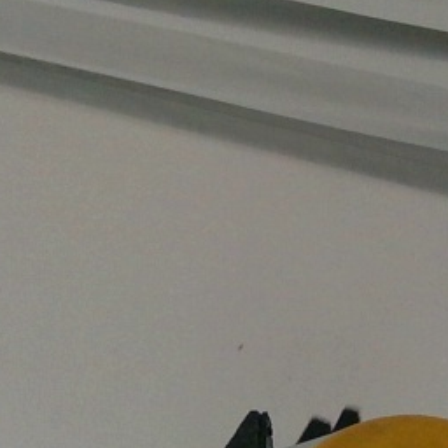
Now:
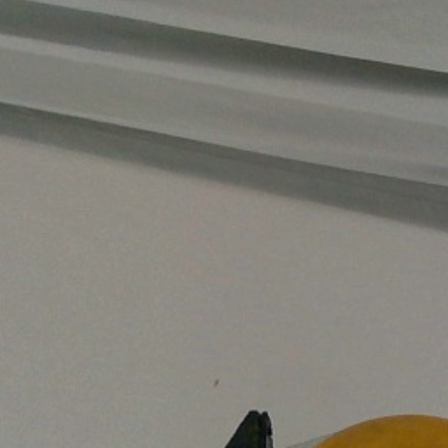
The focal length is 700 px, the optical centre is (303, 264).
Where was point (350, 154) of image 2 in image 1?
[382, 122]
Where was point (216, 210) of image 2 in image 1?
[243, 175]
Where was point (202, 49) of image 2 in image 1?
[237, 9]
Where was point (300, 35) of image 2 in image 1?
out of view
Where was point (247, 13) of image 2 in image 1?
out of view
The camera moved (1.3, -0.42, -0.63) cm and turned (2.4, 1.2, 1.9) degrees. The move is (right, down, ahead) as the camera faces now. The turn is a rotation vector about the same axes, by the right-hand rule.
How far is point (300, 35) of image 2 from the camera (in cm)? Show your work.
Match in image 1: out of view, so can't triangulate
Estimated depth ≈ 57.1 cm
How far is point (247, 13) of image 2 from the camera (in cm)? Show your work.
Match in image 1: out of view, so can't triangulate
Estimated depth ≈ 55.1 cm
